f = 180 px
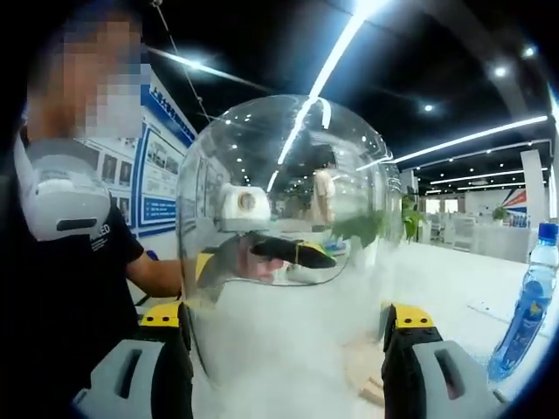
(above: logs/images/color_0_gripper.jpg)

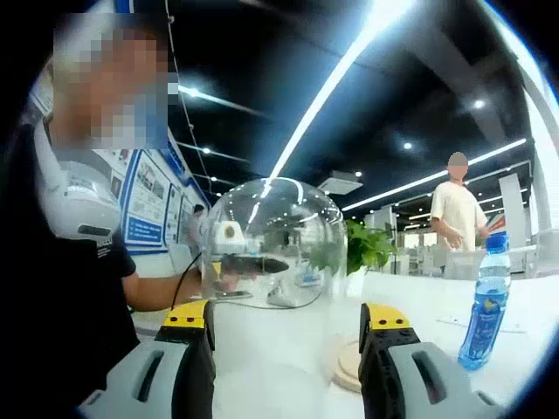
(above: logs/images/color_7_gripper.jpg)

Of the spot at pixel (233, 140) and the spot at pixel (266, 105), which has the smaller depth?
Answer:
The spot at pixel (266, 105).
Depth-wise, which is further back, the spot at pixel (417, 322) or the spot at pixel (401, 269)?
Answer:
The spot at pixel (401, 269).
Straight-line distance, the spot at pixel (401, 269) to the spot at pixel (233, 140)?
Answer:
Roughly 4.58 m.
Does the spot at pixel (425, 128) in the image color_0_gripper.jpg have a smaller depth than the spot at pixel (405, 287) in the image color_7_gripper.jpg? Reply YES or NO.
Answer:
NO.
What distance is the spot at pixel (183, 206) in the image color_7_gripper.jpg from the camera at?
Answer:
Roughly 3.66 m.
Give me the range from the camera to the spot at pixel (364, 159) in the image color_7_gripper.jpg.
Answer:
Roughly 3.41 m.
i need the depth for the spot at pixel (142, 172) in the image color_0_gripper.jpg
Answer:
Roughly 1.50 m.
